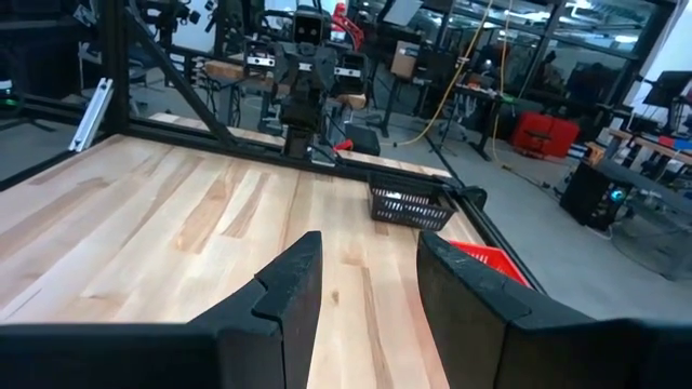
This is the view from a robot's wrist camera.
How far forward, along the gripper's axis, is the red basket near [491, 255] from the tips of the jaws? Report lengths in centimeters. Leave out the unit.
33.7
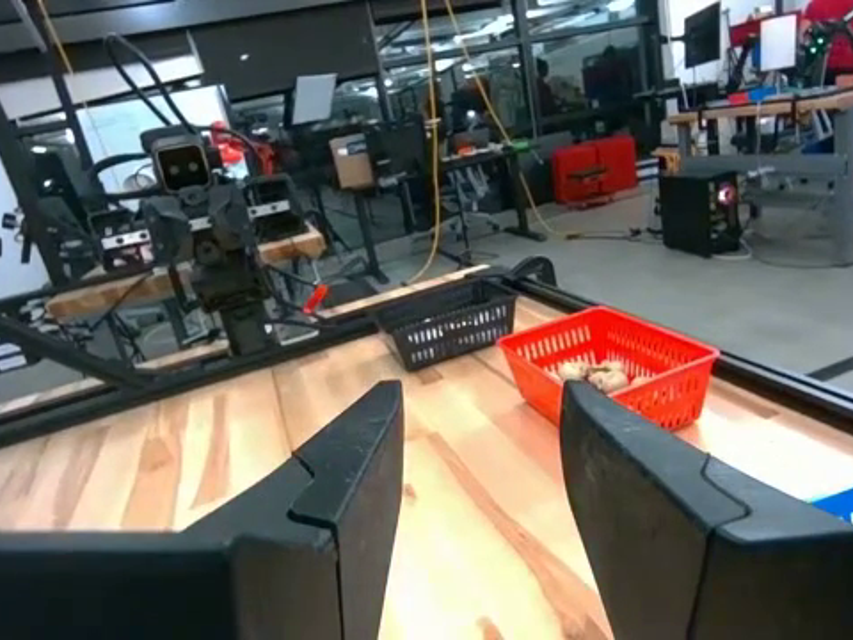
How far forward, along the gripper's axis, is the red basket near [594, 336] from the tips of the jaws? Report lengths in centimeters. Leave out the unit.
40.0
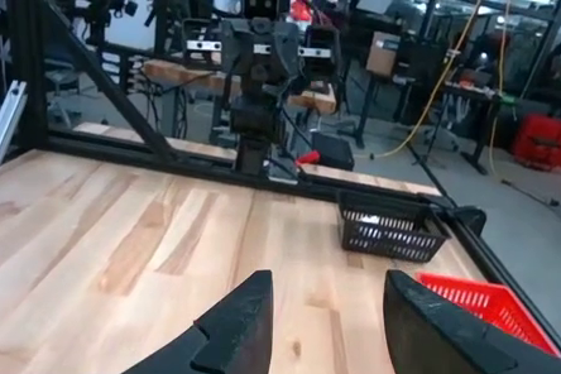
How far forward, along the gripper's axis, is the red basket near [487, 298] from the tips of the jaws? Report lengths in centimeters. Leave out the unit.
30.7
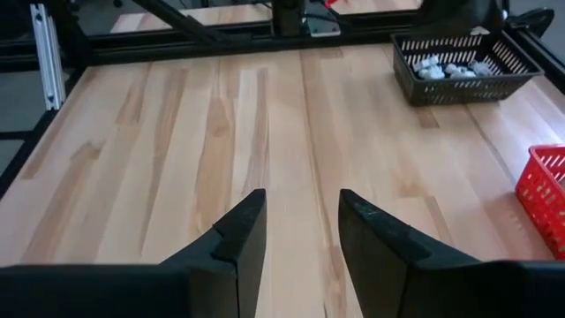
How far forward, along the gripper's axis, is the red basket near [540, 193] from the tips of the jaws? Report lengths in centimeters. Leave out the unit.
14.1
